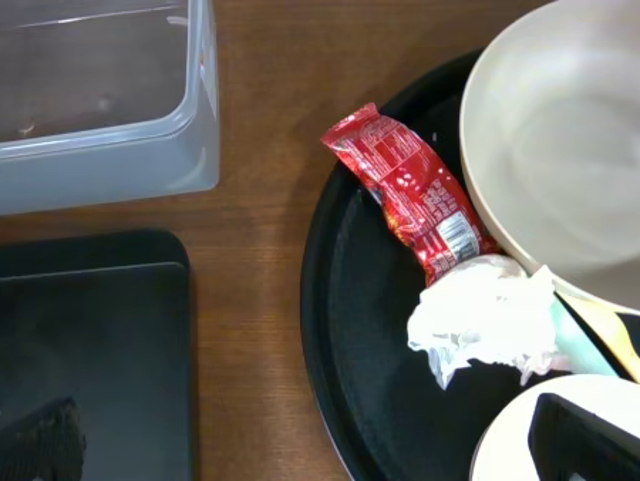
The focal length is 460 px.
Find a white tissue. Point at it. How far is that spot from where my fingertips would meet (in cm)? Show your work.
Where the fingertips would meet: at (305, 420), depth ≈ 9.5 cm
White tissue: at (481, 319), depth ≈ 24.7 cm
Forward = object depth − fingertip depth = 24.7 − 9.5 = 15.2 cm
Right of the fingertips ≈ 9.2 cm
Down from the fingertips ≈ 0.0 cm
Distance = √(forward² + right² + down²) = √(15.2² + 9.2² + 0.0²) = 17.8 cm
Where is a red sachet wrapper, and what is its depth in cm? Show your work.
Pixel: (388, 157)
Edge pixels: (384, 211), (446, 166)
Span in the image = √((446 − 384)² + (211 − 166)²) = 77 px
Actual span ≈ 4.5 cm
Distance = focal length × actual span / span in the image = 460 × 4.5 / 77 = 26.9 cm
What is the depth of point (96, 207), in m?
0.315
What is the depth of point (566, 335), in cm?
26.2
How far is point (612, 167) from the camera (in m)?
0.298
